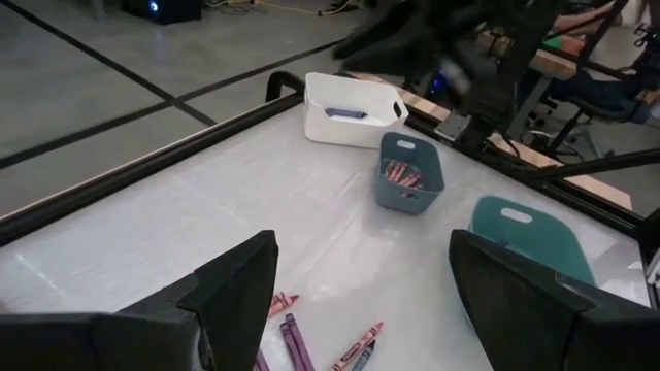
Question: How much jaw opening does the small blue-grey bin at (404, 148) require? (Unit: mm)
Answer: approx. 120 mm

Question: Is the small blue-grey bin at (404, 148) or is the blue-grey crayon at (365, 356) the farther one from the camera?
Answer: the small blue-grey bin

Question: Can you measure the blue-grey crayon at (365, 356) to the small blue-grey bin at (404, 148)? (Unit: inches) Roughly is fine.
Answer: approx. 16 in

